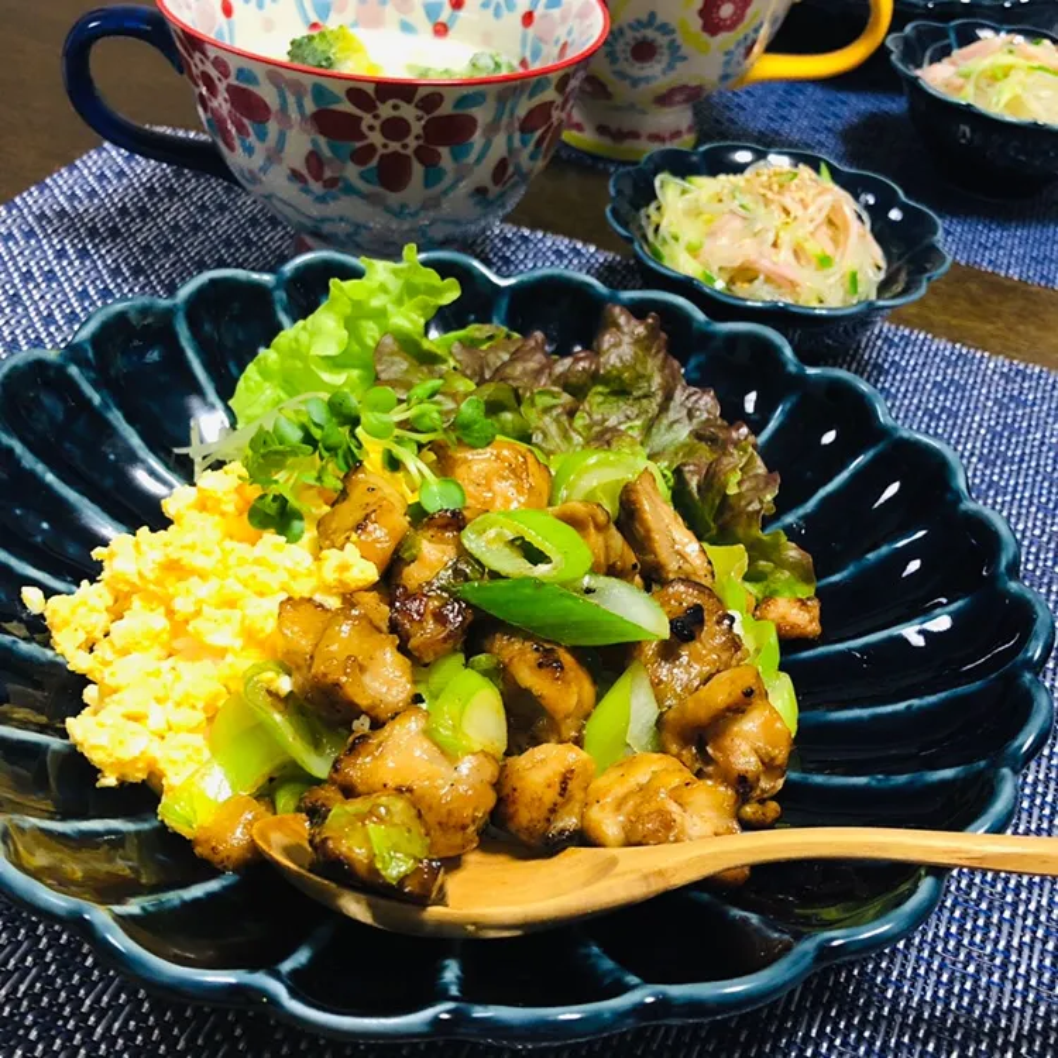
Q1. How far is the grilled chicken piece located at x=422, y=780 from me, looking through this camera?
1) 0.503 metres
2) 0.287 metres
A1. 2) 0.287 metres

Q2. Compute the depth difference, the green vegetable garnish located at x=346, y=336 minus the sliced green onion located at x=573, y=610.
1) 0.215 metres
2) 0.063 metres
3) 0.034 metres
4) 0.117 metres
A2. 2) 0.063 metres

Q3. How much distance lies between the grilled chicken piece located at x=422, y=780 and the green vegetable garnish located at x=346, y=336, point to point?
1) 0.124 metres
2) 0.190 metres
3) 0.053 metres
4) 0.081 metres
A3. 1) 0.124 metres

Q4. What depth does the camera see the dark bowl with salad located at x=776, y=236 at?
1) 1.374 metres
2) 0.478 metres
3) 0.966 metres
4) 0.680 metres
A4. 2) 0.478 metres

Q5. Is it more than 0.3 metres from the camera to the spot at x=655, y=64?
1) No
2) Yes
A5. 2) Yes

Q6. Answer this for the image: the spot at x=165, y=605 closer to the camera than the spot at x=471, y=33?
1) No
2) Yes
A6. 2) Yes

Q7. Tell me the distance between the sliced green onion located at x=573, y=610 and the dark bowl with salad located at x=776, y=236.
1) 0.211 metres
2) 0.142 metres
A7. 1) 0.211 metres

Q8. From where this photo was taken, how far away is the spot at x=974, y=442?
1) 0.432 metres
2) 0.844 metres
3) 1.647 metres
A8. 1) 0.432 metres

